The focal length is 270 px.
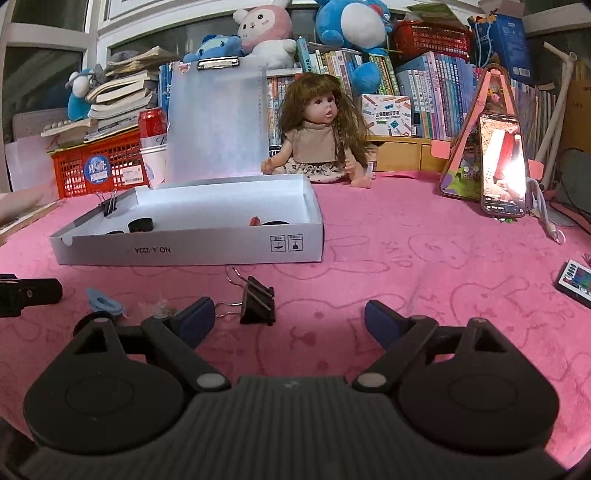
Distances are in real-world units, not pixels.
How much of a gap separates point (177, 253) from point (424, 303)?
20.6 cm

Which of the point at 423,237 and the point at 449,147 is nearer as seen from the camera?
the point at 423,237

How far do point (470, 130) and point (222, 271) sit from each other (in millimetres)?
434

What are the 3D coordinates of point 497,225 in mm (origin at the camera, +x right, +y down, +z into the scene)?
(285, -13, 305)

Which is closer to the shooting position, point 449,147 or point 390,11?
point 449,147

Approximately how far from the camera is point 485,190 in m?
0.335

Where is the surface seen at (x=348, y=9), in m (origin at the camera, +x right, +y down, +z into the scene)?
(0.137, -0.547, 0.491)

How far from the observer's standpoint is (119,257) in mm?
229

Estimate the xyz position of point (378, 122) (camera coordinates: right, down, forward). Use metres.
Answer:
(0.193, -0.254, 0.564)

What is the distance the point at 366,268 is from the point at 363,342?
89mm

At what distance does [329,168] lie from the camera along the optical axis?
1.758 ft

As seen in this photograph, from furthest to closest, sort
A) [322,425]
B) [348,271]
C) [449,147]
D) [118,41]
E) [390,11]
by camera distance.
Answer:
[118,41] > [390,11] > [449,147] > [348,271] > [322,425]

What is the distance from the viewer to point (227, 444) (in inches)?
1.47

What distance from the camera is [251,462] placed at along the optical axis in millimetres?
34

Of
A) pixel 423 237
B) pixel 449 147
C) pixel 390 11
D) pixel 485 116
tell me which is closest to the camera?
pixel 423 237

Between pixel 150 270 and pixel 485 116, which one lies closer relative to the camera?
pixel 150 270

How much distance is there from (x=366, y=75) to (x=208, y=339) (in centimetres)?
60.2

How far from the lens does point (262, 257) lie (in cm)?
23.2

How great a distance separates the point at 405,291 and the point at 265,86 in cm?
53.2

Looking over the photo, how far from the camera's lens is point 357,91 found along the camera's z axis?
0.556 metres

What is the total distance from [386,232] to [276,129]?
0.371m

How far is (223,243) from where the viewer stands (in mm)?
226

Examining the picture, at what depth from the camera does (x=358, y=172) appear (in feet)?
1.636
